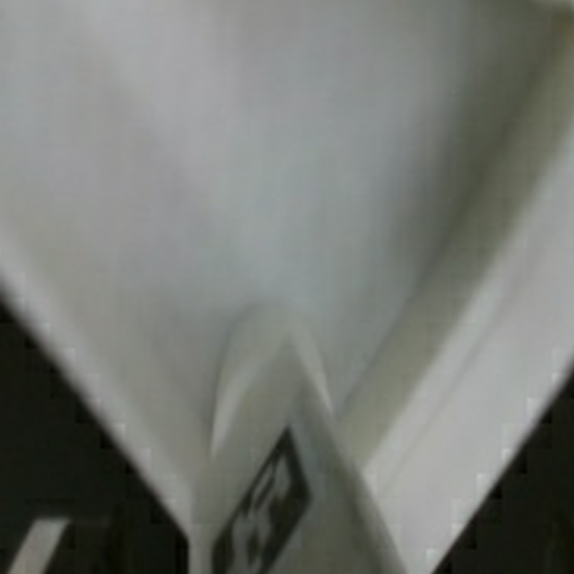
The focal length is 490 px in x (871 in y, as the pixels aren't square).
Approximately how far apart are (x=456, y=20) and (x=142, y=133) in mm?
90

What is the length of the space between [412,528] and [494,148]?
0.220 feet

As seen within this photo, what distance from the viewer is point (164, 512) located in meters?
0.161

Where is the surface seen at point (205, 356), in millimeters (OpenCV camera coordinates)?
(-25, 12, 151)

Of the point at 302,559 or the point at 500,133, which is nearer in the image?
the point at 302,559

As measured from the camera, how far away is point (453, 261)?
142mm

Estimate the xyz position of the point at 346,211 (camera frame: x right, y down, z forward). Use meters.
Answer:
(0.018, -0.013, 0.147)

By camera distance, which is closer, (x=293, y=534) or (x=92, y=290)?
(x=293, y=534)

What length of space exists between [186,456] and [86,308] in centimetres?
3.4

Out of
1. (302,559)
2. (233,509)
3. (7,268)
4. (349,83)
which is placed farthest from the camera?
(349,83)

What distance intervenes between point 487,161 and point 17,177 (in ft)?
0.430

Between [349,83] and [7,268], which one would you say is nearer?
[7,268]

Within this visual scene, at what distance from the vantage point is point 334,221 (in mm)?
147

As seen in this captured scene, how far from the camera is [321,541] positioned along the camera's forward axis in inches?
2.85

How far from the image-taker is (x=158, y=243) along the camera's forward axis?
0.145 meters

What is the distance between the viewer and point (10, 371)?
15.0 cm

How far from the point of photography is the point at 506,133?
145 mm

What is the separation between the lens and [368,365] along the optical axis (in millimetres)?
155

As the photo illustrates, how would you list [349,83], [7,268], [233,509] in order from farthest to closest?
[349,83], [7,268], [233,509]

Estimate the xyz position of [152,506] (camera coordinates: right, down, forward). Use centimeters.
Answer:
(-4.3, 3.9, 16.0)

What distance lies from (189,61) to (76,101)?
0.031 metres

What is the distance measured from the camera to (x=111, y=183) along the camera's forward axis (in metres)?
0.141

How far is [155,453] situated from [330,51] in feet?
0.253
